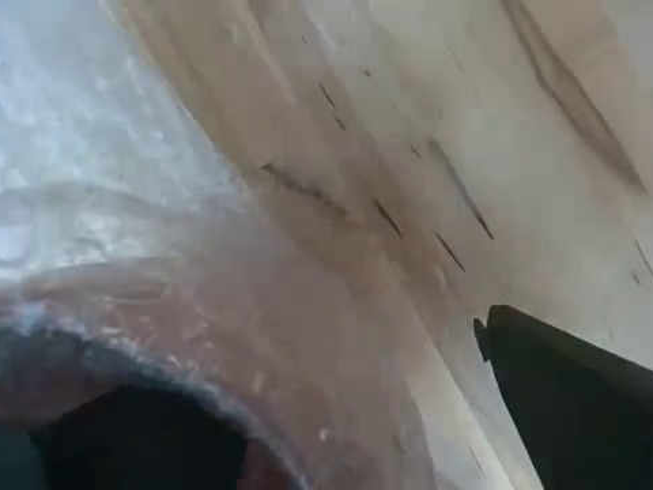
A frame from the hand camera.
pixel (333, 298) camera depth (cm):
13.7
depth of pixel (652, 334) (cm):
13.4
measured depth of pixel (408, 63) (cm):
13.1
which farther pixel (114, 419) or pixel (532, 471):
pixel (532, 471)
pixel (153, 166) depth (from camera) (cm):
13.3
